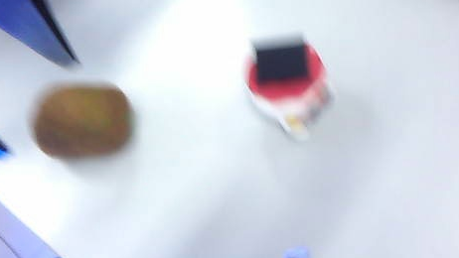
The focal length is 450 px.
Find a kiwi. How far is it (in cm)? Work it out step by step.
Position in the image: (82, 121)
Endpoints: (34, 123), (130, 120)
Size in pixels = √((130 − 34)² + (123 − 120)²) = 96 px
Actual size ≈ 6.6 cm
Distance from the camera = focal length × actual size ÷ size in pixels = 450 × 6.6 ÷ 96 = 30.9 cm
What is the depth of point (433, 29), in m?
0.349
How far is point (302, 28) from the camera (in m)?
0.374
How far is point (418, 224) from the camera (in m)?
0.268
